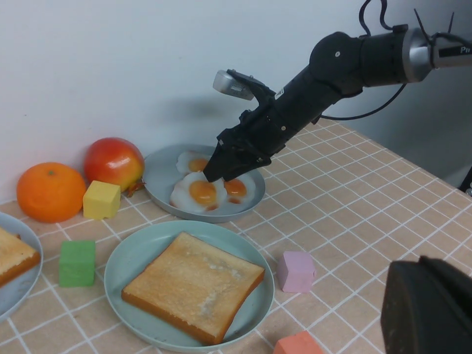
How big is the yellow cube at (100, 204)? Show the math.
Physical size ≈ 4.8 cm
Edges: (98, 219), (104, 182)
Size in the image = √((104 − 98)² + (219 − 182)²) = 37 px
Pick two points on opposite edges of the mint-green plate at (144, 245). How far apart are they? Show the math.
Physical size ≈ 19.1 cm
Edges: (104, 286), (274, 286)
Size in the image = 274 − 104 = 170 px
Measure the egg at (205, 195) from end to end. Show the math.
Physical size ≈ 7.2 cm
Edges: (175, 185), (222, 202)
Size in the image = √((222 − 175)² + (202 − 185)²) = 50 px
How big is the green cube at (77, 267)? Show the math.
Physical size ≈ 4.9 cm
Edges: (77, 241), (77, 286)
Size in the image = 286 − 241 = 45 px
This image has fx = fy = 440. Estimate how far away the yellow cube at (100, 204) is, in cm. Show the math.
Distance from the camera = focal length × physical size ÷ size in the image = 440 × 4.8 ÷ 37 = 57.1 cm
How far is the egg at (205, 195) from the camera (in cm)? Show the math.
Distance from the camera = focal length × physical size ÷ size in the image = 440 × 7.2 ÷ 50 = 63.4 cm
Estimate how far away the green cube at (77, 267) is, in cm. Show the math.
Distance from the camera = focal length × physical size ÷ size in the image = 440 × 4.9 ÷ 45 = 47.9 cm
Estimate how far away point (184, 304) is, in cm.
45.6
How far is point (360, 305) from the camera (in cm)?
56.6
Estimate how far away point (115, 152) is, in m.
0.58
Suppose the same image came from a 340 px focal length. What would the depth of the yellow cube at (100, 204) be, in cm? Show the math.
Distance from the camera = focal length × physical size ÷ size in the image = 340 × 4.8 ÷ 37 = 44.1 cm
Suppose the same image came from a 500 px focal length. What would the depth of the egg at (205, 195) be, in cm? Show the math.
Distance from the camera = focal length × physical size ÷ size in the image = 500 × 7.2 ÷ 50 = 72.0 cm
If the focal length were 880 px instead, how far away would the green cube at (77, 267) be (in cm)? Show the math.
Distance from the camera = focal length × physical size ÷ size in the image = 880 × 4.9 ÷ 45 = 95.8 cm
